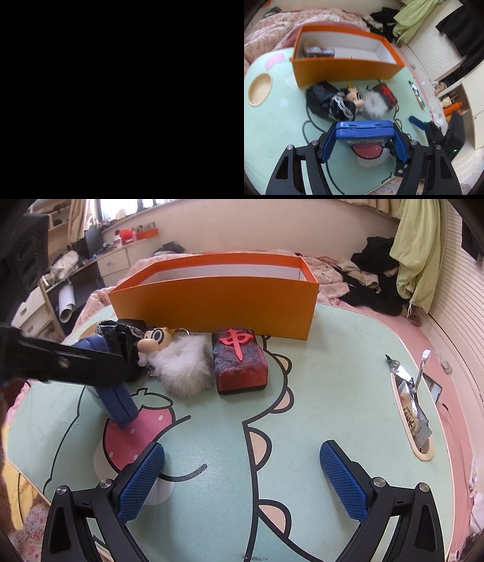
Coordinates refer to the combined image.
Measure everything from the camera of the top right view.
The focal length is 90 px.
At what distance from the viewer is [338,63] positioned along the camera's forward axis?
0.429ft

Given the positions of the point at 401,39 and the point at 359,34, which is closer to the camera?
the point at 359,34

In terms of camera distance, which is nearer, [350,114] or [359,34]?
[350,114]

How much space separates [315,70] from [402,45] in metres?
1.18

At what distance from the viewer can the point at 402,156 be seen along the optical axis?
0.216 feet

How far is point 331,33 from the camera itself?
159mm

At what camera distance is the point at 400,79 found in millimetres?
288

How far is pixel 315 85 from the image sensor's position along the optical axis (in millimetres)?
129

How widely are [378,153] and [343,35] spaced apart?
266mm

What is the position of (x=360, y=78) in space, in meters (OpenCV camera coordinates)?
(-0.006, -0.048, 0.201)

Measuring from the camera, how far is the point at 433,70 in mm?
693

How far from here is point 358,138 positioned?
8.9 cm

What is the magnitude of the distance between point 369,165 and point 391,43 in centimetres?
116.9

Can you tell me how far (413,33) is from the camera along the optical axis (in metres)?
0.72

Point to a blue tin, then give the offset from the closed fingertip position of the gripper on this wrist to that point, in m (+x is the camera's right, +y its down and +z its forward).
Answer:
(364, 132), offset (0.002, -0.003, -0.042)

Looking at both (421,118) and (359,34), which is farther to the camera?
(421,118)

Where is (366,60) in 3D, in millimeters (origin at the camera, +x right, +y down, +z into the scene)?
(6, -68, 146)

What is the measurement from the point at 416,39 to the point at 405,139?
1155 mm
